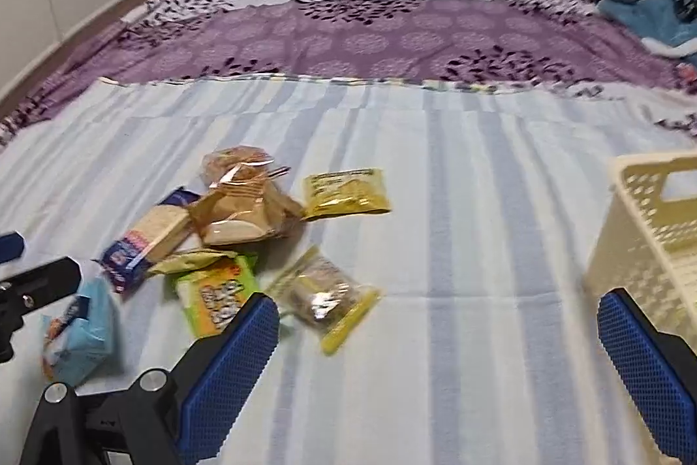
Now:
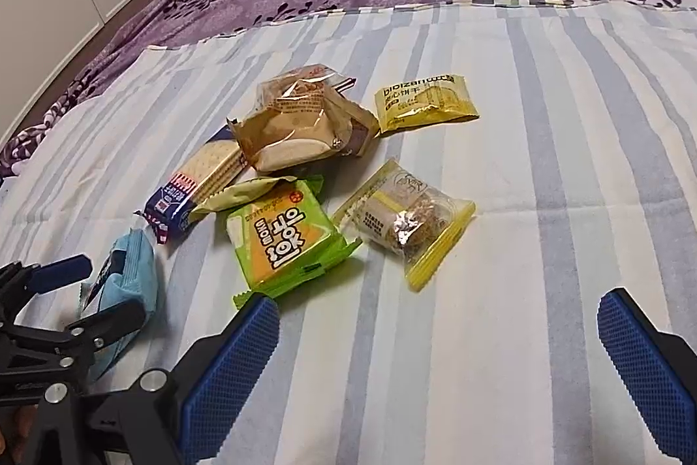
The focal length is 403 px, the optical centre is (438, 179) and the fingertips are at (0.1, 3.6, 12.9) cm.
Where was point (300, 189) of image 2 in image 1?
[239, 264]
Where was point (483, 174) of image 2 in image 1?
[389, 263]
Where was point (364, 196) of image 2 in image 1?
[290, 276]
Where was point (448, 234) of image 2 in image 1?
[356, 311]
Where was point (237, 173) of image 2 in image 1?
[184, 237]
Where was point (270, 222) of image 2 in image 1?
[214, 290]
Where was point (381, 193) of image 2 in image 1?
[304, 276]
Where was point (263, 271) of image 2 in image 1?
[207, 330]
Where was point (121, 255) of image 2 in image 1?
[85, 301]
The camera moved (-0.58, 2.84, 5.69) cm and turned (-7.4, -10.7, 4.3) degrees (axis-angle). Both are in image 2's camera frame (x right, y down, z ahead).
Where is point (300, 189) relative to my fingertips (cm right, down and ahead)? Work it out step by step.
Same point in image 1: (239, 264)
Lens distortion: too large to triangulate
Depth by eye: about 23.2 cm
Right of the camera: about -8.3 cm
Down from the camera: about 0.6 cm
Offset = (right, down, depth) - fingertips = (-8.3, 0.6, 23.2) - (0.1, 3.6, 12.9) = (-8.4, -3.0, 10.3) cm
If I closed now, would that point be between the fingertips? no
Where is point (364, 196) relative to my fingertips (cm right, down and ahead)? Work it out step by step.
Same point in image 1: (290, 276)
Lens distortion: too large to triangulate
Depth by eye: about 22.3 cm
Right of the camera = (x - centre x) * depth / focal length = (364 - 438) * 22.3 / 403 = -4.1 cm
Down from the camera = (y - centre y) * depth / focal length = (196 - 179) * 22.3 / 403 = 0.9 cm
Offset = (right, down, depth) - fingertips = (-4.1, 0.9, 22.3) - (0.1, 3.6, 12.9) = (-4.2, -2.7, 9.4) cm
If I closed now, would that point be between the fingertips? no
